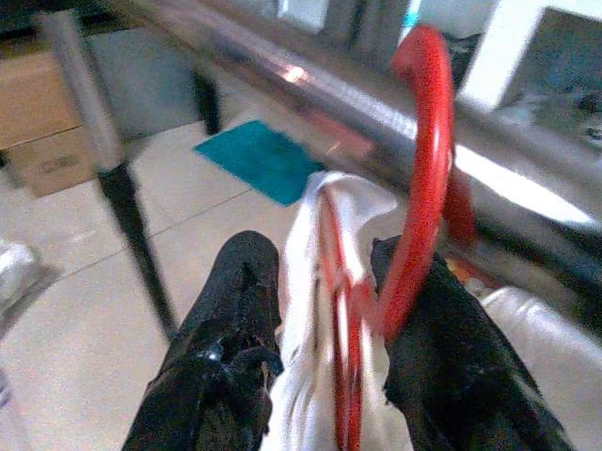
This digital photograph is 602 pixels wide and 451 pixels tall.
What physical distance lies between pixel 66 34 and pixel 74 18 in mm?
12

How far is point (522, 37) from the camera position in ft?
1.715

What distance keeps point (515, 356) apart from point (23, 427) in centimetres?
104.8

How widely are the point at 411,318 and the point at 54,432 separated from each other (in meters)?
0.999

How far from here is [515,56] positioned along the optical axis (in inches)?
21.24

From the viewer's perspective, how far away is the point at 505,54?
1.799ft

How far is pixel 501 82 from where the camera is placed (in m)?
0.569

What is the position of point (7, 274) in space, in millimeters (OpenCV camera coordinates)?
(-724, 133, 928)

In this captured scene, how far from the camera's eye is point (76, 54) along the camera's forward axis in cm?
25.8

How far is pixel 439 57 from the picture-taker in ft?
0.219

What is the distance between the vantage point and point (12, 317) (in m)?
0.969

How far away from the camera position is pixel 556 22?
0.491m

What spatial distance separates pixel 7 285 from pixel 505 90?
1.173 m

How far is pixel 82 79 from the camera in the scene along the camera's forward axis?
27.0 centimetres

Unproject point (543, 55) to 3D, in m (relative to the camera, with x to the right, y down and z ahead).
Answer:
(0.352, -0.239, 0.541)

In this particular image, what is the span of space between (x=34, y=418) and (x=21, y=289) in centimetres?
35.4

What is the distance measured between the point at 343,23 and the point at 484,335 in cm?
106.5

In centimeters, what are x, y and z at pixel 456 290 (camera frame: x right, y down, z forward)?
(2.9, 1.3, 6.9)
